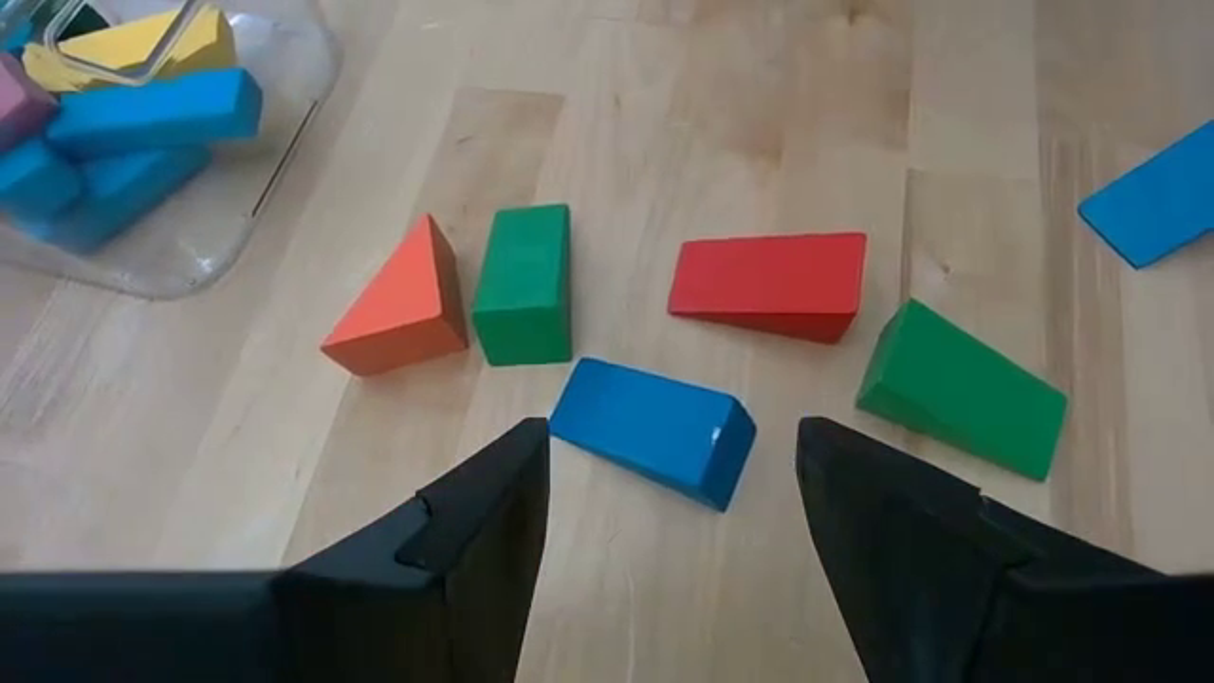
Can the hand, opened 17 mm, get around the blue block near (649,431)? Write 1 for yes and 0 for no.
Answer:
0
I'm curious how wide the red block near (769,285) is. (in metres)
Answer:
0.033 m
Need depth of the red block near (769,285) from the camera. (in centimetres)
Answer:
20.2 cm
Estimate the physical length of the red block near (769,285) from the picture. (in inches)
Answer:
2.5 in
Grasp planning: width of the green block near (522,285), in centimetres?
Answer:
3.1 cm
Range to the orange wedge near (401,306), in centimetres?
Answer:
20.0 cm
